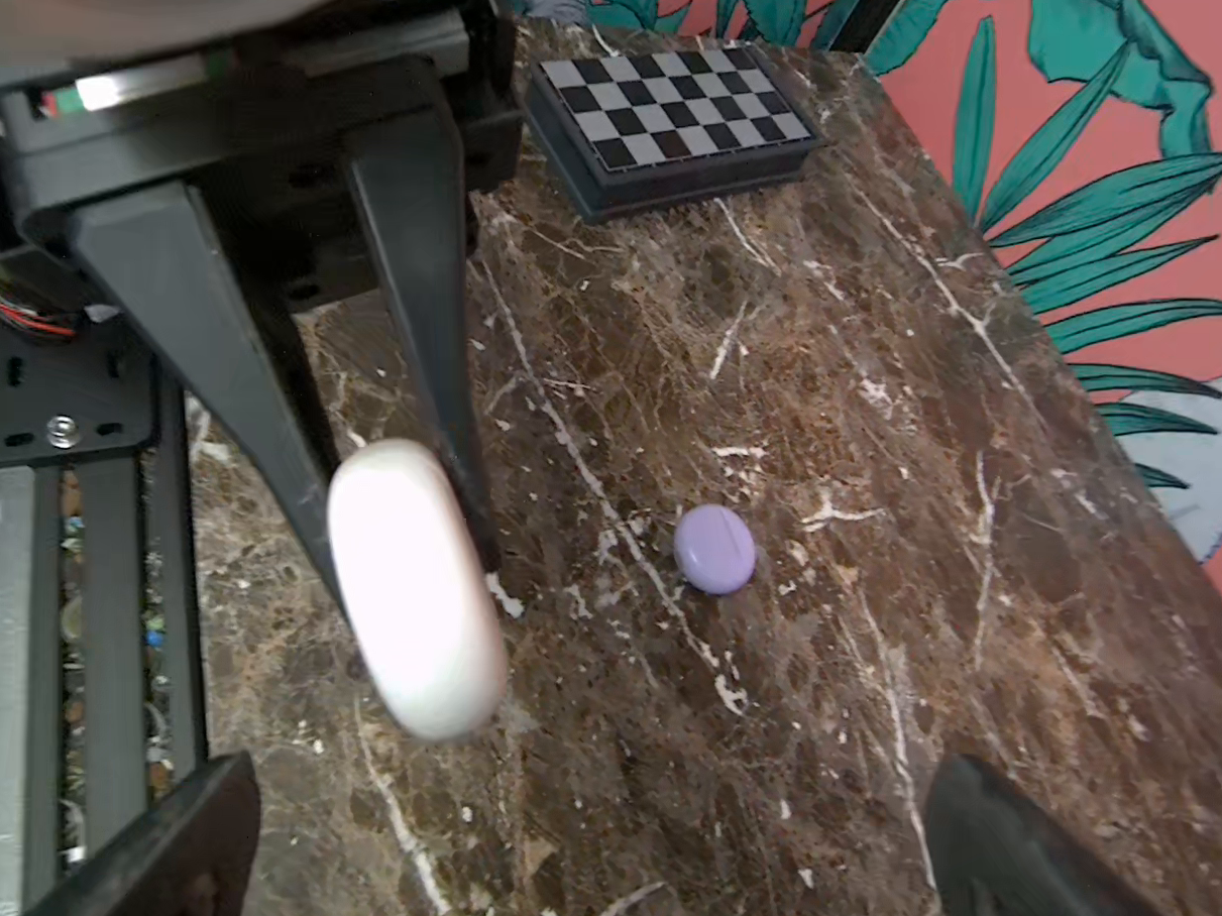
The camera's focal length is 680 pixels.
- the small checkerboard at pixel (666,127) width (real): 13.2 centimetres
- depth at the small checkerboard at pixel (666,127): 53.8 centimetres
